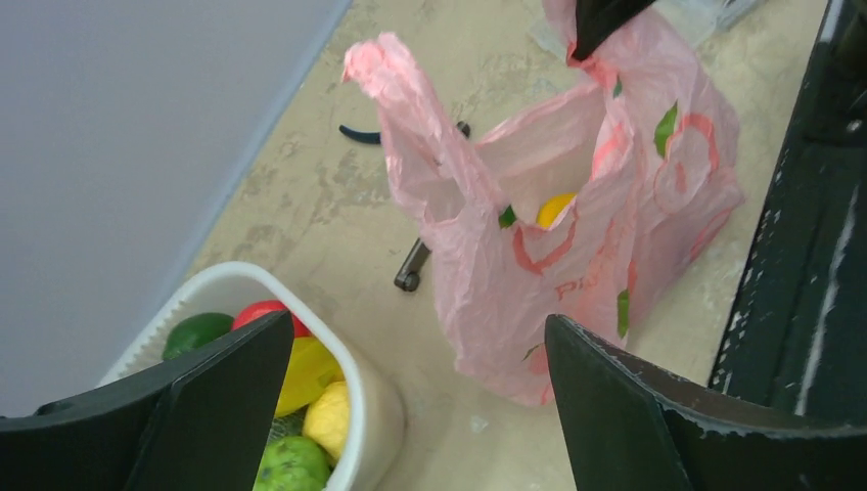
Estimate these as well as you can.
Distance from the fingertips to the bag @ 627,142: 20.6 cm.
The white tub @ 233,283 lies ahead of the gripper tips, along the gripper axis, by 19.9 cm.
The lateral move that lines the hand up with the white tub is 20.8 cm left.
